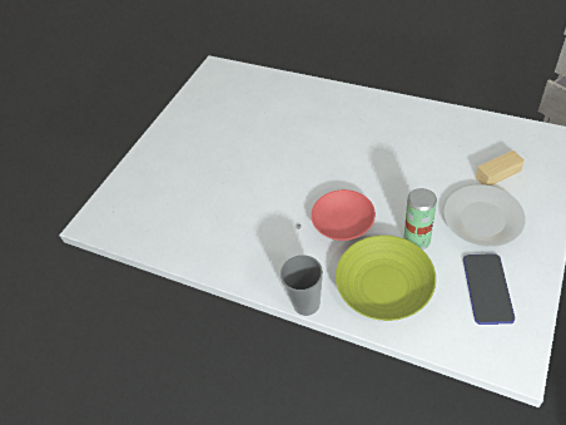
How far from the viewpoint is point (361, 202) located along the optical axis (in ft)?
3.77

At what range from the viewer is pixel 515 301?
98.5 cm

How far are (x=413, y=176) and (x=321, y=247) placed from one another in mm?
273

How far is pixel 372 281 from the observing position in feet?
3.42

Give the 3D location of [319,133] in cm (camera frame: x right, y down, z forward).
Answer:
(9.2, -18.8, 131.7)

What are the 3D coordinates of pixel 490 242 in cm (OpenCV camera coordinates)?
(40.4, 5.9, 105.2)

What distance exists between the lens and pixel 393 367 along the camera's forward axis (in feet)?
5.57

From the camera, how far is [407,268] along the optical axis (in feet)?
3.43

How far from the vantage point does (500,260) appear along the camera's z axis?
3.387 feet

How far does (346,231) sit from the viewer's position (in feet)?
3.69

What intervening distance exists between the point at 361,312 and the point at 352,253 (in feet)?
0.44

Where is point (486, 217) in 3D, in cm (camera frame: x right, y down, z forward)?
(41.6, 1.1, 110.2)

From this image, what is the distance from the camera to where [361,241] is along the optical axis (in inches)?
41.81

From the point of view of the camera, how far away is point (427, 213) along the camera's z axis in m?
0.98
